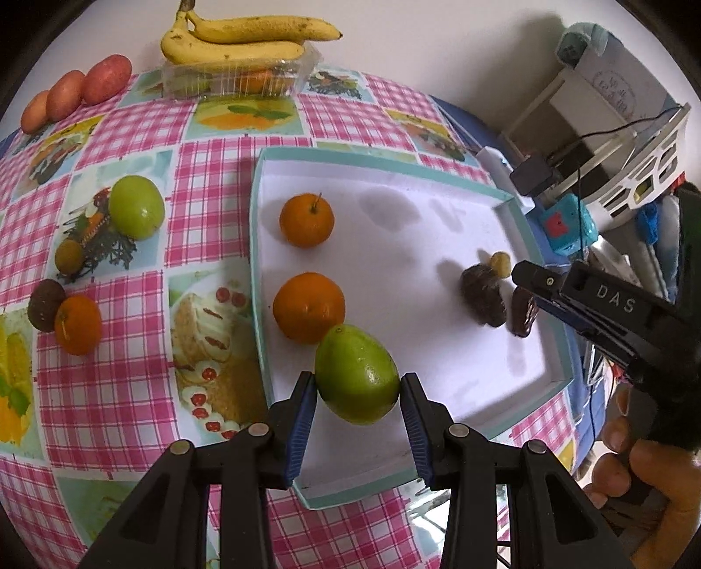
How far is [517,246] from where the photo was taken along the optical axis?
0.911 feet

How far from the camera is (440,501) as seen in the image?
155 mm

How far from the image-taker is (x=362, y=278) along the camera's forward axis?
188mm

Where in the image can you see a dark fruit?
(44, 303)

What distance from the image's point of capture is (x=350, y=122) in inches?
9.70

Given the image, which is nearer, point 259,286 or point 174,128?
point 259,286

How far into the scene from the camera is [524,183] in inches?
11.51

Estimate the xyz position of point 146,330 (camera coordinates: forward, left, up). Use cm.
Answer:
(12.7, 12.6, -1.4)

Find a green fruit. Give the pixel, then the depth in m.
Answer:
[357, 381], 0.103 m

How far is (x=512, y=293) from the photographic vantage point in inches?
9.39

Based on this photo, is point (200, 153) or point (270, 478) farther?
point (200, 153)

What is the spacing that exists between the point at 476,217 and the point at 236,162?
0.813 ft

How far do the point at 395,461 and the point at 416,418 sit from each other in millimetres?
93

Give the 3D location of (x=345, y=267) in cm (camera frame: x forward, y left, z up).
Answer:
(18.6, 0.6, 2.8)

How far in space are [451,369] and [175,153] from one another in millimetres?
291

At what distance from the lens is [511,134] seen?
0.47m

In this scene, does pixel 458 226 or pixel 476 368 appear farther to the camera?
pixel 458 226

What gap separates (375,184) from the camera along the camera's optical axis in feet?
0.73

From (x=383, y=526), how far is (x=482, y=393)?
13.0 cm
